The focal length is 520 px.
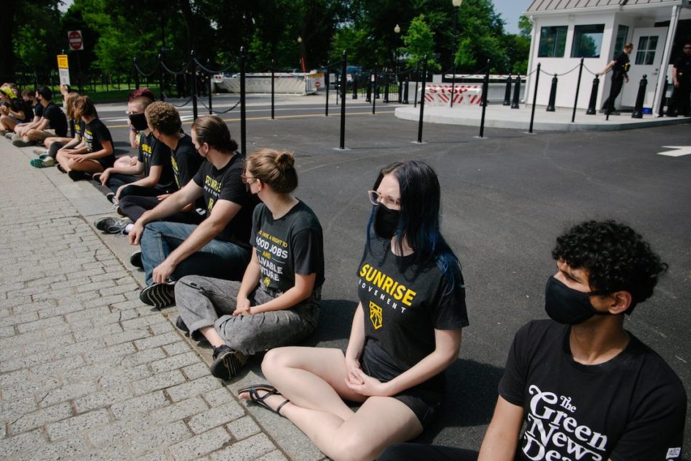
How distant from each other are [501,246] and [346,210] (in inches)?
80.5

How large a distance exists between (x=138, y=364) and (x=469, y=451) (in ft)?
6.95

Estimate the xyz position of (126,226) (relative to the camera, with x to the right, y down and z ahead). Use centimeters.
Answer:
(-234, -4, 558)

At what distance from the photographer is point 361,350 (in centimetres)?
270

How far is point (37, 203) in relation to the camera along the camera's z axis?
6.99 metres

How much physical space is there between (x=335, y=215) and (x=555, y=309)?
470cm

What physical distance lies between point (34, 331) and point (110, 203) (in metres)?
3.46

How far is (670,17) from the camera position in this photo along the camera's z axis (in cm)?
1564

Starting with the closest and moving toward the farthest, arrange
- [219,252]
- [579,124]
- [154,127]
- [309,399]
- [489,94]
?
[309,399], [219,252], [154,127], [579,124], [489,94]

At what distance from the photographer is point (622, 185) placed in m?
7.73

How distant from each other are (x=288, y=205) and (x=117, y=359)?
4.74 feet

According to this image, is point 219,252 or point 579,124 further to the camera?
point 579,124

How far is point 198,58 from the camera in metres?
39.6

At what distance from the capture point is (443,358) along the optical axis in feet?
7.73

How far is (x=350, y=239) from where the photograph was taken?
549 cm

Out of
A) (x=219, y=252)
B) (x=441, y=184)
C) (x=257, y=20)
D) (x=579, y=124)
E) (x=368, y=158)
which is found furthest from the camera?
(x=257, y=20)

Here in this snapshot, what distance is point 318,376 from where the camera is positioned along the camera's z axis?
270cm

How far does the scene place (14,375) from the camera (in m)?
3.09

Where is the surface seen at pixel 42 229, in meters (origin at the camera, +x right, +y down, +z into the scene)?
(-3.39, -0.01, 5.84)

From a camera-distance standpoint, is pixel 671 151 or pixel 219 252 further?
pixel 671 151

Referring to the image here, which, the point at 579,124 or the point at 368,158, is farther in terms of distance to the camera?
the point at 579,124

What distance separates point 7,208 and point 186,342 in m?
4.69

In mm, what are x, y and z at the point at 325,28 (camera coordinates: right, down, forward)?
(-2275, -22867, 59266)
